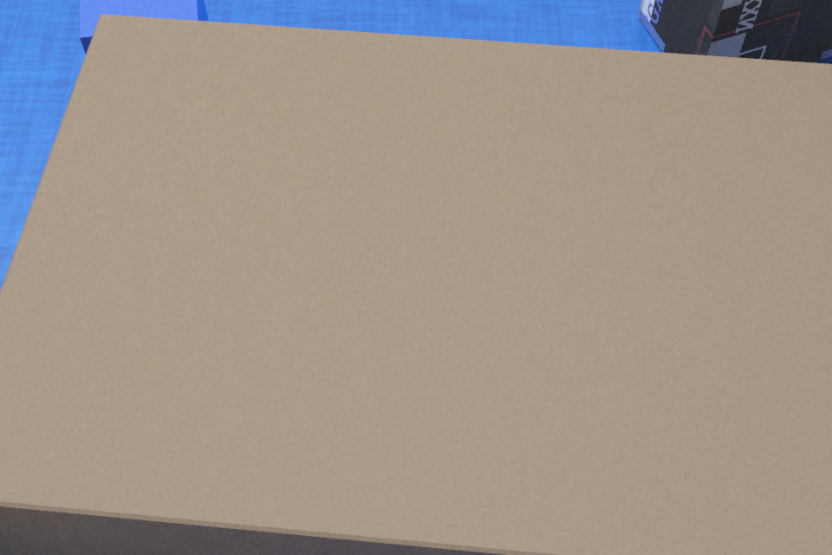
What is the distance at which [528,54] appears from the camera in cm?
29.6

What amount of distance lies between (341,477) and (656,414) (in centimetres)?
7.0

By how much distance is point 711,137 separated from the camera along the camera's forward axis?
280 mm

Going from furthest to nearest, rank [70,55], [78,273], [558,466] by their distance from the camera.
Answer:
1. [70,55]
2. [78,273]
3. [558,466]

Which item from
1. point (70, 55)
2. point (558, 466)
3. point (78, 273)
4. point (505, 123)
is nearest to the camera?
point (558, 466)

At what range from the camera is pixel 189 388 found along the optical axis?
24.1cm

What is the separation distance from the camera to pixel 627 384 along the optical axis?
0.242 m

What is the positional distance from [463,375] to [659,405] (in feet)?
0.143

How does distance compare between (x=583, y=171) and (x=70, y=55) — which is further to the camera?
(x=70, y=55)

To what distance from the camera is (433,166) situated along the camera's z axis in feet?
0.903

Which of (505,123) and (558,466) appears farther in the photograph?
(505,123)

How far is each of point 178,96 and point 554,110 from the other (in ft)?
0.327

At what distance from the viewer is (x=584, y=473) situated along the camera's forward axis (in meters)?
0.230

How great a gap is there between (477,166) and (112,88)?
100mm

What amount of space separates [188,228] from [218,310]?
0.025 meters

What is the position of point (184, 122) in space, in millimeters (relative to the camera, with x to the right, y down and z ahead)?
(-60, -40, 283)

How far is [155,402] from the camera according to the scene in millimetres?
240

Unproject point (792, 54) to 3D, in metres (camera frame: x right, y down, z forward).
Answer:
(0.122, -0.072, 0.352)

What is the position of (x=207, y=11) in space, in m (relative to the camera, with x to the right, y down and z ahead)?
(-0.072, -0.092, 0.375)

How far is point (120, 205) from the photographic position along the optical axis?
0.883 feet

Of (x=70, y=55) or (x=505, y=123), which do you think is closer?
(x=505, y=123)

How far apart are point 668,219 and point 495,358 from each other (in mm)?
58

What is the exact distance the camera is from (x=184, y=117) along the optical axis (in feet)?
0.933
